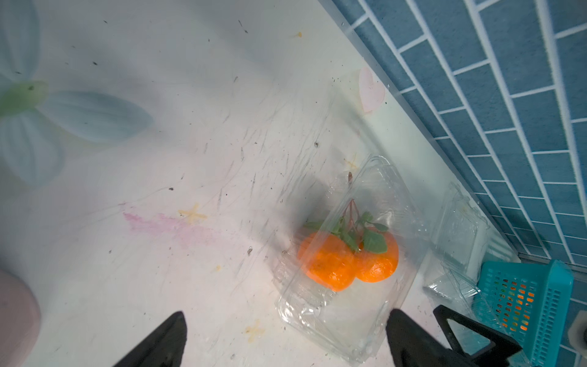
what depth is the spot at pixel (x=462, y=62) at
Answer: 254 mm
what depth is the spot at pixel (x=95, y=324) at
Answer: 159 mm
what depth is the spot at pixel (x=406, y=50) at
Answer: 275 mm
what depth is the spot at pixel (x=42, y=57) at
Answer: 134 mm
